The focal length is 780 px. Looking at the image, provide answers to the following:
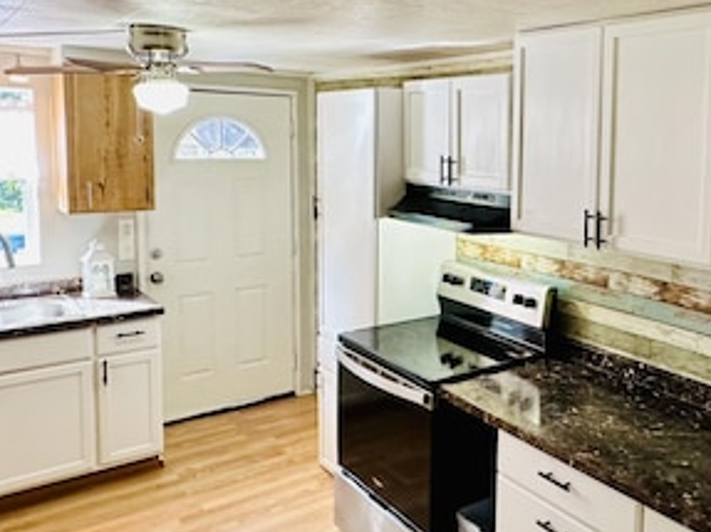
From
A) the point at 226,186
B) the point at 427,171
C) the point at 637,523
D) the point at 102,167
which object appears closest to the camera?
the point at 637,523

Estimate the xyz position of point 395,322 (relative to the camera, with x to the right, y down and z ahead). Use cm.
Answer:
(20, 27, 364)

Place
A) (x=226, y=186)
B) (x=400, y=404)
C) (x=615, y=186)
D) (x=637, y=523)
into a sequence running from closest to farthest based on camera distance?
(x=637, y=523)
(x=615, y=186)
(x=400, y=404)
(x=226, y=186)

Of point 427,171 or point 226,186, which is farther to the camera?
point 226,186

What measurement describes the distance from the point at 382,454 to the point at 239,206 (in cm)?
235

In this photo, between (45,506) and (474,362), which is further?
(45,506)

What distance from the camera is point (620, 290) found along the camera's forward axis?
2.82 metres

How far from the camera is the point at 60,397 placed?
3900 mm

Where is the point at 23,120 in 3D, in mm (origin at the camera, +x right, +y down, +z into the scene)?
(-1726, -764, 4328)

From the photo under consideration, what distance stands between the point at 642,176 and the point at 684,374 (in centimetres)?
73

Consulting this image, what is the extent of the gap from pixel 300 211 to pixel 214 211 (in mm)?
592

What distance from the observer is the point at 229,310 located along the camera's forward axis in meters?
5.07

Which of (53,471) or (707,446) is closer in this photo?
(707,446)

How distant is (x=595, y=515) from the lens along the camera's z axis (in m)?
2.11

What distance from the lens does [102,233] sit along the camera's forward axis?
457 cm

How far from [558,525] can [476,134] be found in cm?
163

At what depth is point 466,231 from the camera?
3.07 m

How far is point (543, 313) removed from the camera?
3038 mm

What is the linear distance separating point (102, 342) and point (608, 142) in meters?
2.69

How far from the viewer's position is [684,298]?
2564 mm

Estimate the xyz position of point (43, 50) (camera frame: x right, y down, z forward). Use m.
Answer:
(-1.56, -1.09, 4.17)

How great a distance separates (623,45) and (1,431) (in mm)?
3176

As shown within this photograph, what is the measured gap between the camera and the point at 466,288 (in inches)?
135
